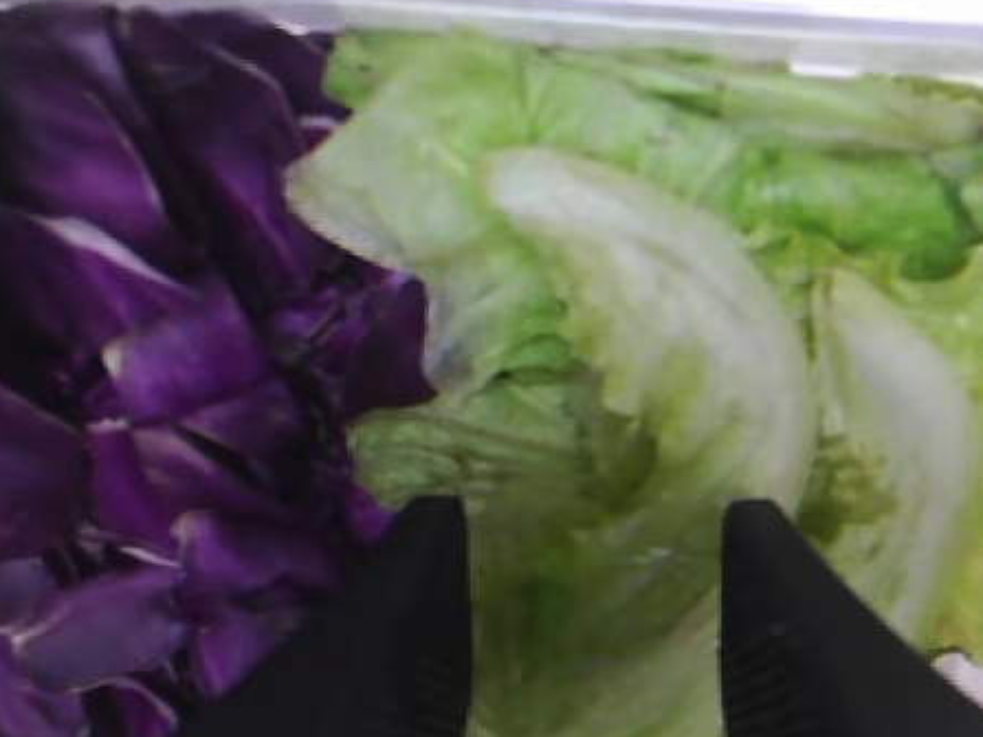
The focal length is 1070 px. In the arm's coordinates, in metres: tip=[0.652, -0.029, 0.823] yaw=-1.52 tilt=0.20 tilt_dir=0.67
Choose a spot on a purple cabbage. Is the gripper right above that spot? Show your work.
Purple cabbage: at (100, 386)
Spot straight below the gripper: (604, 545)
Error right in the image ≈ -0.068 m
Error up in the image ≈ 0.013 m
Image right, in the arm's axes = (cos(yaw), sin(yaw)) = (cos(-1.52), sin(-1.52)) = (0.051, -0.999)
Image up, in the arm's axes = (-sin(yaw), cos(yaw)) = (0.999, 0.051)
Move = error right · image right + error up · image up = -0.068 · (0.051, -0.999) + 0.013 · (0.999, 0.051) = (0.010, 0.069) m
New position = tip + move = (0.652, -0.029) + (0.010, 0.069) = (0.662, 0.040) m
Distance to move = √(0.010² + 0.069²) = 0.070 m
Lined up (within 0.02 m)? 0.070 ≥ 0.02, so no
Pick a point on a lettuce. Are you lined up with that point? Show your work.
Lettuce: at (700, 386)
Spot straight below the gripper: (604, 545)
Error right in the image ≈ 0.011 m
Error up in the image ≈ 0.020 m
Image right, in the arm's axes = (cos(yaw), sin(yaw)) = (cos(-1.52), sin(-1.52)) = (0.051, -0.999)
Image up, in the arm's axes = (-sin(yaw), cos(yaw)) = (0.999, 0.051)
Move = error right · image right + error up · image up = 0.011 · (0.051, -0.999) + 0.020 · (0.999, 0.051) = (0.021, -0.010) m
New position = tip + move = (0.652, -0.029) + (0.021, -0.010) = (0.673, -0.039) m
Distance to move = √(0.021² + (-0.010)²) = 0.023 m
Lined up (within 0.02 m)? 0.023 ≥ 0.02, so no
